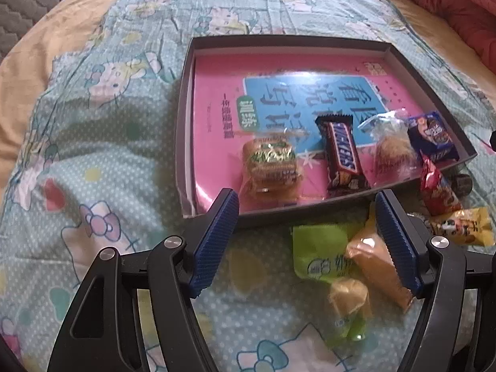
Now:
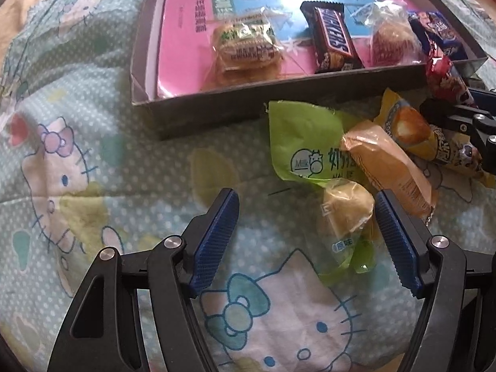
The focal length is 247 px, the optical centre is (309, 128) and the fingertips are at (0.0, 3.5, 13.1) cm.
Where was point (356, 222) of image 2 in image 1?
[353, 307]
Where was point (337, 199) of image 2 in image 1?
[340, 291]
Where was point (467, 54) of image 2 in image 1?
[458, 152]
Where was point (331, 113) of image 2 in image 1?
[338, 228]
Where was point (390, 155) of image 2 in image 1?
[382, 260]
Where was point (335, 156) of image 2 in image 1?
[340, 261]
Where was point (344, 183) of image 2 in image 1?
[346, 280]
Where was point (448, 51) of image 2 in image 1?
[441, 154]
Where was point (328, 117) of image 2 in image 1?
[336, 232]
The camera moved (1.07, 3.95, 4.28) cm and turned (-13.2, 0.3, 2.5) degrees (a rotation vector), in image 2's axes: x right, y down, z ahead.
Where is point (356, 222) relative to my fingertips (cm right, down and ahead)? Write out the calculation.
Same point in image 1: (353, 307)
Lens distortion: too large to triangulate
Estimated depth ≈ 11.1 cm
Right of the camera ≈ 2.3 cm
Down from the camera ≈ 4.5 cm
From the fingertips = (right, down, depth) - fingertips = (2.3, 4.5, 11.1) - (0.0, 3.5, 13.1) = (2.3, 1.0, -2.0) cm
Between the fingers? maybe
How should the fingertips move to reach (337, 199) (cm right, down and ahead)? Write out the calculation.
Same point in image 1: (340, 291)
Lens distortion: too large to triangulate
Estimated depth ≈ 11.7 cm
Right of the camera = (x - centre x) × depth / focal length = (337 - 309) × 11.7 / 247 = 1.3 cm
Down from the camera = (y - centre y) × depth / focal length = (199 - 128) × 11.7 / 247 = 3.4 cm
From the fingertips = (right, down, depth) - fingertips = (1.3, 3.4, 11.7) - (0.0, 3.5, 13.1) = (1.3, -0.1, -1.4) cm
Between the fingers? yes
